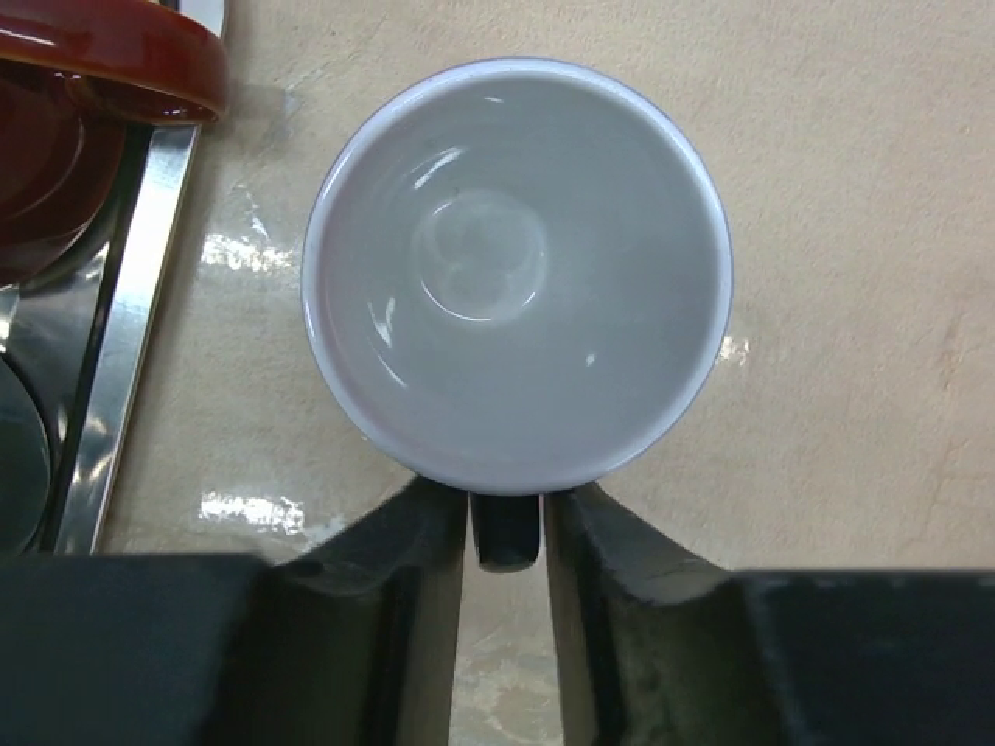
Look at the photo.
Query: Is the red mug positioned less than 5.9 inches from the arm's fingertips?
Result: yes
